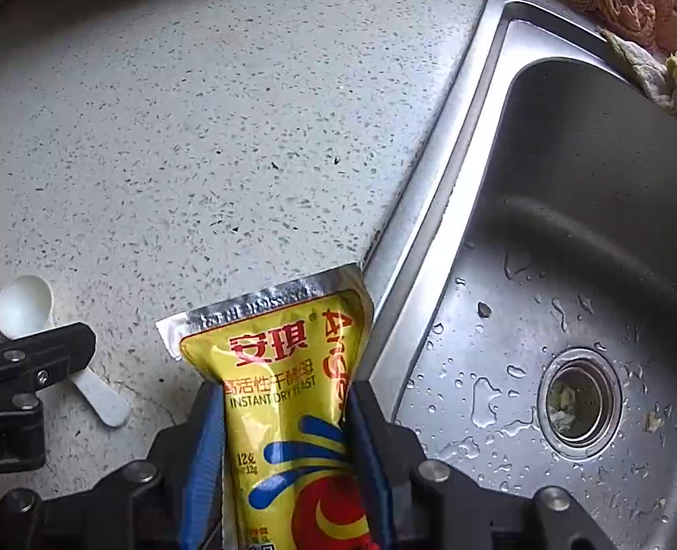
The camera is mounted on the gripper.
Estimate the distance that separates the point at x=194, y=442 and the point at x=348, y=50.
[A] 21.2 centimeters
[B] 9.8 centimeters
A
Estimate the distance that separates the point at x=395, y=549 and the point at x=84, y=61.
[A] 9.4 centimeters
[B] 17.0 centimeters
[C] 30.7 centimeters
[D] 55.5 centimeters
C
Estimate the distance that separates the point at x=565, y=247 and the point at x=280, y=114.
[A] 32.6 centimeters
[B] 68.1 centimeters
A
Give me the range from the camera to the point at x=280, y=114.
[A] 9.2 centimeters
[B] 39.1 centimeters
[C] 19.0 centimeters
C
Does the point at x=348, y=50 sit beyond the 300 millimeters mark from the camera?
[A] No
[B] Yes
A
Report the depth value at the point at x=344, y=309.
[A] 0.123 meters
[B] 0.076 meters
A
